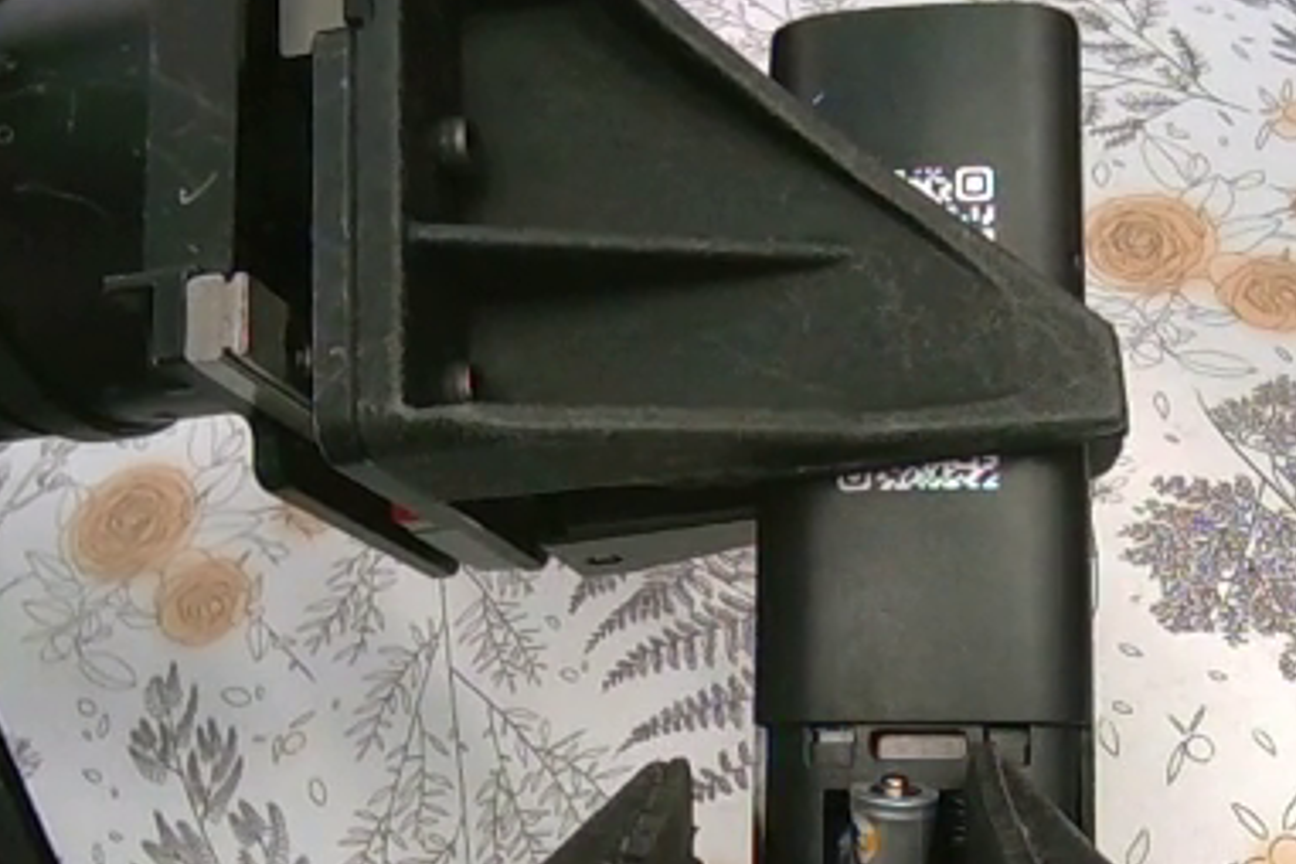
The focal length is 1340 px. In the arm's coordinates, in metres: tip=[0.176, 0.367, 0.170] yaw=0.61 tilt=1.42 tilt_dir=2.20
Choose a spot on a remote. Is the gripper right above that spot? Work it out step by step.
Remote: at (923, 607)
Going straight down, the gripper lands at: (830, 796)
Offset right in the picture ≈ 0.012 m
Offset up in the picture ≈ 0.019 m
Picture right, in the arm's axes = (cos(yaw), sin(yaw)) = (cos(0.61), sin(0.61)) = (0.820, 0.573)
Picture up, in the arm's axes = (-sin(yaw), cos(yaw)) = (-0.573, 0.820)
Move = offset right × picture right + offset up × picture up = 0.012 × (0.820, 0.573) + 0.019 × (-0.573, 0.820) = (-0.001, 0.022) m
Target = tip + move = (0.176, 0.367) + (-0.001, 0.022) = (0.175, 0.389) m
Length of the move = √((-0.001)² + 0.022²) = 0.022 m
Lined up (within 0.02 m)? 0.022 ≥ 0.02, so no
